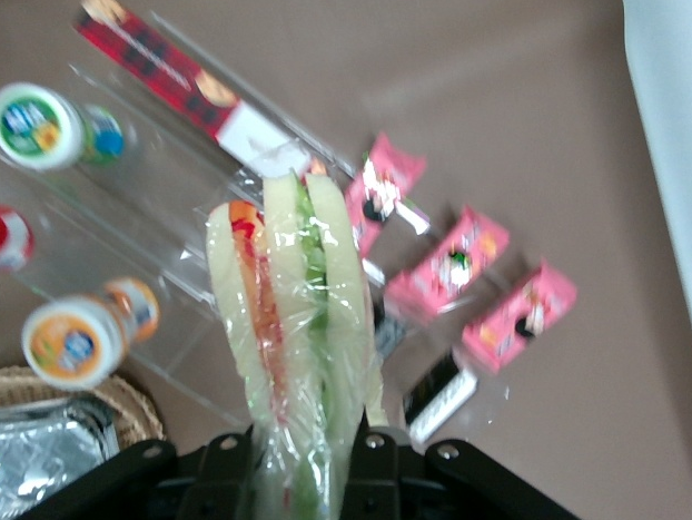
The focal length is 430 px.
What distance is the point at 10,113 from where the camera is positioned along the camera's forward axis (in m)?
0.301

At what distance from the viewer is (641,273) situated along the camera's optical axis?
1.679 feet

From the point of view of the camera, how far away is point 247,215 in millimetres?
172

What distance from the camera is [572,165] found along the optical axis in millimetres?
487

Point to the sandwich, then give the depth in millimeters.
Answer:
[294,323], 143 millimeters

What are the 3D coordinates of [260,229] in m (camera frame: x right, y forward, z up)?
(-0.033, 0.164, 0.012)

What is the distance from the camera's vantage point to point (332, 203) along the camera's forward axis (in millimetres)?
162

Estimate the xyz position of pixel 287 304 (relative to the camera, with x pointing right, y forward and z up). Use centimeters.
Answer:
(-2.0, 14.7, -1.5)

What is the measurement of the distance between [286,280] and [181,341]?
40.7cm

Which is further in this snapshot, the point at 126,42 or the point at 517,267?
the point at 517,267

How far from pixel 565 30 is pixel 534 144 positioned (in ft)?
0.407

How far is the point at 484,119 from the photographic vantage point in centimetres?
47.5

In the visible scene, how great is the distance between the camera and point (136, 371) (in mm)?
514

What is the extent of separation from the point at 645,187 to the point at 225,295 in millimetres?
529

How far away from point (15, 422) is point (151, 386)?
5.20 inches

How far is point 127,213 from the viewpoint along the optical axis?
0.480 metres

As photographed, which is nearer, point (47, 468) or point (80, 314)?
point (80, 314)

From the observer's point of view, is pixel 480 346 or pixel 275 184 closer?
pixel 275 184
